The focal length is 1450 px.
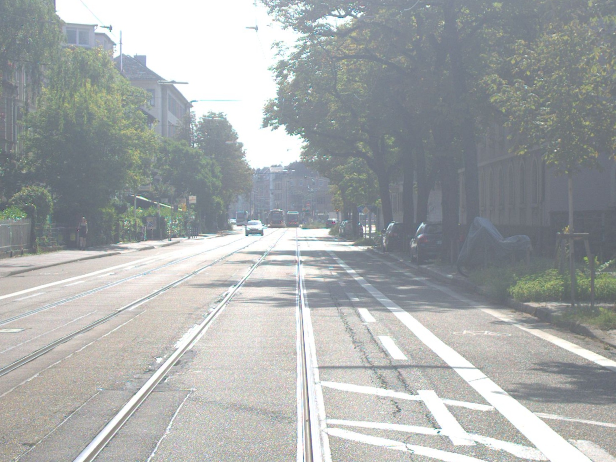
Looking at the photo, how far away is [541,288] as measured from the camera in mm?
25900

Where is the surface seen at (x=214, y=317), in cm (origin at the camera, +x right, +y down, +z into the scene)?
(-149, 137, 2314)

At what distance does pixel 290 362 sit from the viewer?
51.5 ft

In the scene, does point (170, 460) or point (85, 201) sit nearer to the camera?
point (170, 460)

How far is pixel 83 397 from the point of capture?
12.4 m

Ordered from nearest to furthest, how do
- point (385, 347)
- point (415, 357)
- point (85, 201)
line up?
point (415, 357) < point (385, 347) < point (85, 201)

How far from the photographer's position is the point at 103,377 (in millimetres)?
14132

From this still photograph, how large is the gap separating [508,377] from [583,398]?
1643 mm

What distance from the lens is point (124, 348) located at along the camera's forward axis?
1720cm

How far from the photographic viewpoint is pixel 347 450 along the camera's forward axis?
9703mm

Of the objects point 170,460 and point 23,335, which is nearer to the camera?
point 170,460

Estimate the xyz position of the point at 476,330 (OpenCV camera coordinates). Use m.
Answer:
(2.43, 1.42, 20.79)

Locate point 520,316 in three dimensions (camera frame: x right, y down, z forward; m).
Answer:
(3.52, 1.41, 24.01)

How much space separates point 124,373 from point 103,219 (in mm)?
62943

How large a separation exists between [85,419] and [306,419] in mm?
1716

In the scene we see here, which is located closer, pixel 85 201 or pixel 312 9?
pixel 312 9

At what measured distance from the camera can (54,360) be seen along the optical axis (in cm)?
1591

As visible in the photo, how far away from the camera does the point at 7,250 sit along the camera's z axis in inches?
2062

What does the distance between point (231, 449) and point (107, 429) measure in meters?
1.40

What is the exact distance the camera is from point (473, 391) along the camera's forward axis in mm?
12968

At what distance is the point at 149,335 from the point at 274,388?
21.0 feet

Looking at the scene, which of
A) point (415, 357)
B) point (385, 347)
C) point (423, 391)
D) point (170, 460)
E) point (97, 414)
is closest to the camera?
point (170, 460)

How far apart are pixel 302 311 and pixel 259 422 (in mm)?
13448
